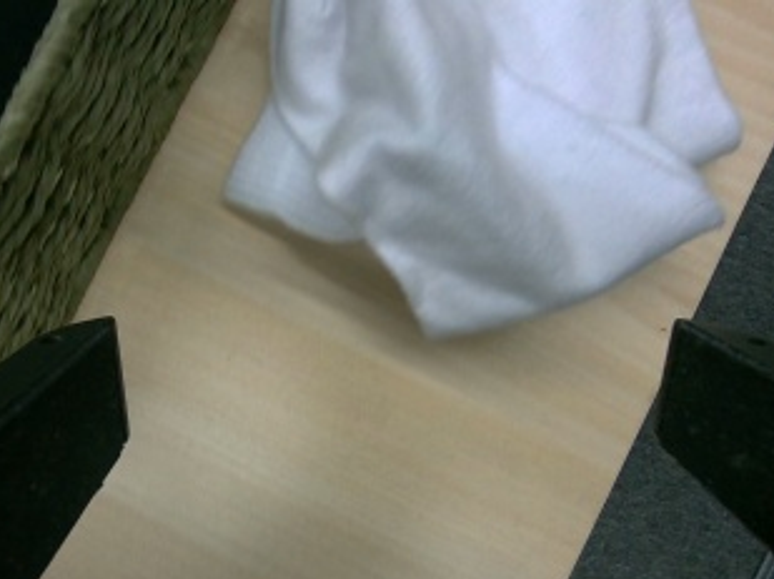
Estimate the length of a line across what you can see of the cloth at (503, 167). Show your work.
Actual size ≈ 13.5 cm
Endpoints: (234, 167), (697, 167)
Apparent size = 697 - 234 = 463 px
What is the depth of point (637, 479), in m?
0.804
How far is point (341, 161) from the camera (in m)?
0.141
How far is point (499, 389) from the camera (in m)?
0.180
